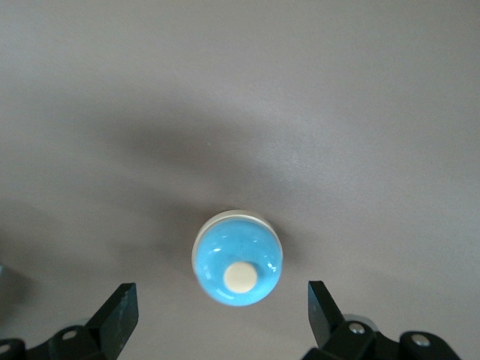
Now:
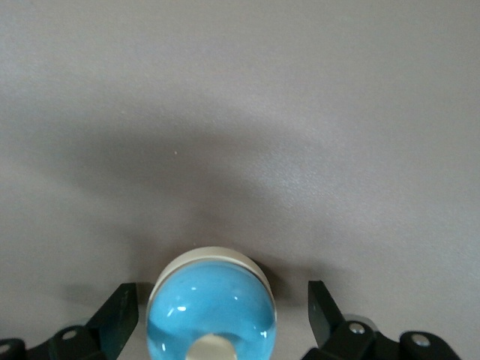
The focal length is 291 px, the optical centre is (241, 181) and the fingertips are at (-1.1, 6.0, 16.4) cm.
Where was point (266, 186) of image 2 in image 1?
[273, 166]
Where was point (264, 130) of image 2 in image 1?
[270, 126]
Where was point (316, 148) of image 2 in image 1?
[309, 138]
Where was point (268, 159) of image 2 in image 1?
[274, 146]
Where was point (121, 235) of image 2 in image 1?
[163, 200]
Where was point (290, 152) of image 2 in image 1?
[290, 141]
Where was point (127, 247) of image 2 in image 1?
[168, 209]
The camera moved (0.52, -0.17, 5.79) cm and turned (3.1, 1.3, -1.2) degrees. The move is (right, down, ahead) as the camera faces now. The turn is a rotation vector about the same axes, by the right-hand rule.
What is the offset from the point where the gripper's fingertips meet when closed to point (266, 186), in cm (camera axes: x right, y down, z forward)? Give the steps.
Match in image 1: (273, 166)
Lens distortion: small
Corrected for the turn = (273, 166) rotated by (-3.1, -1.3, 1.2) degrees = (266, 182)
Disparity in y = 182 - 186 = -4 px, too small to triangulate
Depth by eye ≈ 14.7 cm
Right of the camera = (x - centre x) * depth / focal length = (266 - 241) * 14.7 / 291 = 1.3 cm
Down from the camera = (y - centre y) * depth / focal length = (186 - 181) * 14.7 / 291 = 0.3 cm
Offset = (right, down, depth) - fingertips = (1.3, 0.3, 14.7) - (-1.1, 6.0, 16.4) = (2.4, -5.7, -1.7) cm
If I closed now, would that point be between the fingertips? no
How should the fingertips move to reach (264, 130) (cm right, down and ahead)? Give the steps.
Match in image 1: (270, 126)
Lens distortion: small, but the parallax is too slight for a reliable depth
Depth by eye ≈ 14.4 cm
Right of the camera = (x - centre x) * depth / focal length = (264 - 241) * 14.4 / 291 = 1.1 cm
Down from the camera = (y - centre y) * depth / focal length = (130 - 181) * 14.4 / 291 = -2.5 cm
Offset = (right, down, depth) - fingertips = (1.1, -2.5, 14.4) - (-1.1, 6.0, 16.4) = (2.2, -8.5, -2.0) cm
If I closed now, would that point be between the fingertips? no
